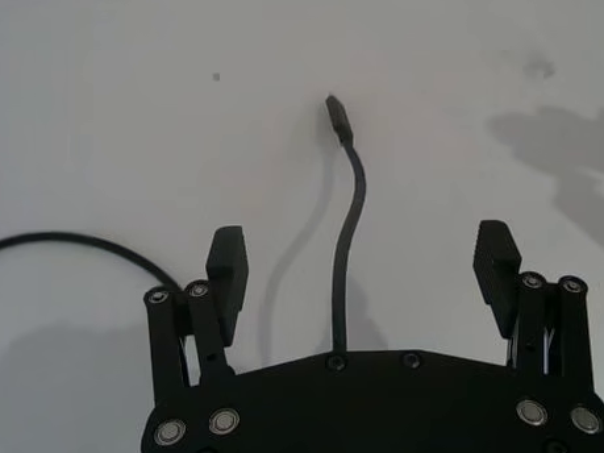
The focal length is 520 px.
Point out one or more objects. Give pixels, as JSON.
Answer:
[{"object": "cable", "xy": [341, 273]}]

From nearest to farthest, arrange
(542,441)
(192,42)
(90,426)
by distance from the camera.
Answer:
(542,441) < (90,426) < (192,42)

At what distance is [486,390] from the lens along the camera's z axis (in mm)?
105

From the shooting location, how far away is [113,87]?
0.371 m

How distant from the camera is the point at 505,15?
1.239ft

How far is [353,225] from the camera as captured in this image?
30.8cm

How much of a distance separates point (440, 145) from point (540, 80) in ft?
0.307

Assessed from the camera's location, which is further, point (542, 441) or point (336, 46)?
point (336, 46)

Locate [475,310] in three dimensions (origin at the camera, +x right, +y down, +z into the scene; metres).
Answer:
(0.096, 0.046, 0.280)

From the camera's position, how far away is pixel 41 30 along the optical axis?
390 mm

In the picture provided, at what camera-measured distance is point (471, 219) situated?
0.303 m

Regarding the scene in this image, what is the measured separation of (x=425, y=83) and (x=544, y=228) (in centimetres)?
13.1

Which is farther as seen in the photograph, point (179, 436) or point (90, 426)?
point (90, 426)

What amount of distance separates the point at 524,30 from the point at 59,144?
34.0cm

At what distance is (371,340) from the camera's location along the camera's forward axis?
28.0 centimetres

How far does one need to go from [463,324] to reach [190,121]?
221 millimetres

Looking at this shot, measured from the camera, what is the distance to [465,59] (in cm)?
36.2

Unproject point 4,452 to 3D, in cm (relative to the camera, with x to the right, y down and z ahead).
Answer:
(-15.0, 11.5, 27.8)
